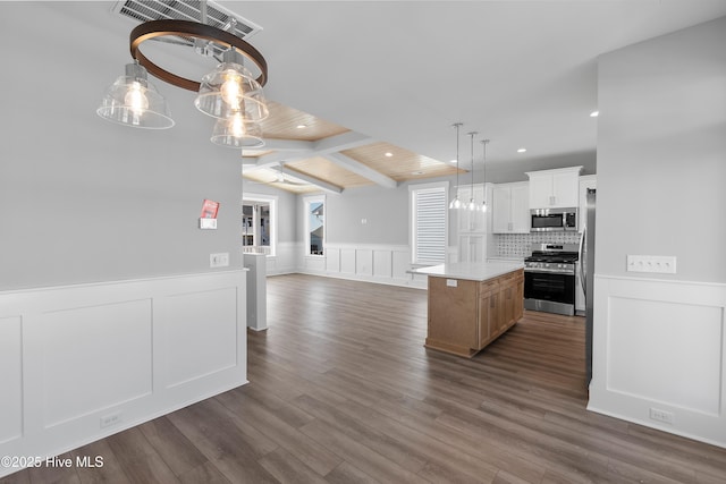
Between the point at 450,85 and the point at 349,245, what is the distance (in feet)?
22.8

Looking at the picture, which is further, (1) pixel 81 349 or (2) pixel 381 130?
(2) pixel 381 130

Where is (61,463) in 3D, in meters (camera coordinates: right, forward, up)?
(-1.78, 1.94, -1.31)

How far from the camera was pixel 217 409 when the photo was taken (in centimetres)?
253

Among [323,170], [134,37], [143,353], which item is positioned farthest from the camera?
[323,170]

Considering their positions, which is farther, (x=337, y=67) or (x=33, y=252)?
(x=337, y=67)

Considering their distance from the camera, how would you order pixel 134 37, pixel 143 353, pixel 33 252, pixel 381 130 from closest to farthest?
pixel 134 37 → pixel 33 252 → pixel 143 353 → pixel 381 130

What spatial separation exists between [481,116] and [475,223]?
3.18 meters

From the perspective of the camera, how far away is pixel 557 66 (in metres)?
2.62

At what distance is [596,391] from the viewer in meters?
2.52

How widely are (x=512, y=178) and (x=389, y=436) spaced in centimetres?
581

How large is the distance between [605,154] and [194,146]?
10.3ft

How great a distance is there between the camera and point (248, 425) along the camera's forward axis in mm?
2324

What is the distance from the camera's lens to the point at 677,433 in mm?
2215

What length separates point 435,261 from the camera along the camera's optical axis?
26.1 feet

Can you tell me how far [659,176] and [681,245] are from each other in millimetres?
489

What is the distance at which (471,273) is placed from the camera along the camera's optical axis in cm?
371

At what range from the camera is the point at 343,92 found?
3.08m

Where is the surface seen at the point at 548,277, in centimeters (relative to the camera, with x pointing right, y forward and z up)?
(312, 553, -59)

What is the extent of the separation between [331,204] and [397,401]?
7.95 m

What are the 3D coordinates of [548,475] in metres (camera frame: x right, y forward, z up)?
(1.04, 1.84, -1.31)

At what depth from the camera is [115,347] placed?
2238 mm
